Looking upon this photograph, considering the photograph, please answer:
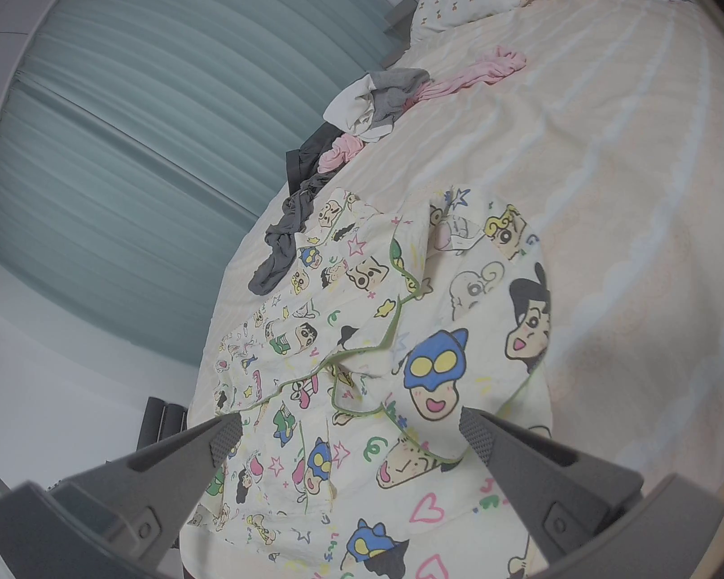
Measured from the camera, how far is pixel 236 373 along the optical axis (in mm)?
404

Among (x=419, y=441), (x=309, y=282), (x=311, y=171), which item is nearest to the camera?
(x=419, y=441)

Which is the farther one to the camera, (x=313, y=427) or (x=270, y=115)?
(x=270, y=115)

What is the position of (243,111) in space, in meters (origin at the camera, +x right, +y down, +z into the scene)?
(-0.667, -1.054, 1.056)

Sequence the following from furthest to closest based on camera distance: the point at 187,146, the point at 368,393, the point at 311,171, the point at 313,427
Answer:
the point at 187,146 → the point at 311,171 → the point at 313,427 → the point at 368,393

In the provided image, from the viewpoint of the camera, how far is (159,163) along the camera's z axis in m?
1.01

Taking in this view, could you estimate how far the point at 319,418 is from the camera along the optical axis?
0.650 ft

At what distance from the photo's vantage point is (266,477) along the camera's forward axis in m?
0.20

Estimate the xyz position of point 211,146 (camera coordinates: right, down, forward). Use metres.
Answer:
(-0.881, -0.870, 1.098)

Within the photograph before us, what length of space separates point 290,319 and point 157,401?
2.18 metres

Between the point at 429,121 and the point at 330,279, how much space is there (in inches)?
12.56

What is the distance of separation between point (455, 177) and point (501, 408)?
226 mm

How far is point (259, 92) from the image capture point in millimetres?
1028

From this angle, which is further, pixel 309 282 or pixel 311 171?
pixel 311 171

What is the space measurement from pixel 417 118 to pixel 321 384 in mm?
482

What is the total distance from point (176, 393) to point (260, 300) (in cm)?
203.3

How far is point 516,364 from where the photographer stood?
10.8cm

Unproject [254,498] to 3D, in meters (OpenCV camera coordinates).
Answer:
(-0.128, 0.256, 0.202)

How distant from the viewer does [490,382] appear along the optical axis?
11.2 centimetres

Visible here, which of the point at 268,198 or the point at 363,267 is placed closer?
the point at 363,267

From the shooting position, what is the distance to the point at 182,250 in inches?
53.50

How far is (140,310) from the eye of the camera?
143.6cm

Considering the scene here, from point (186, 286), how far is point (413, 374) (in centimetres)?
196.2
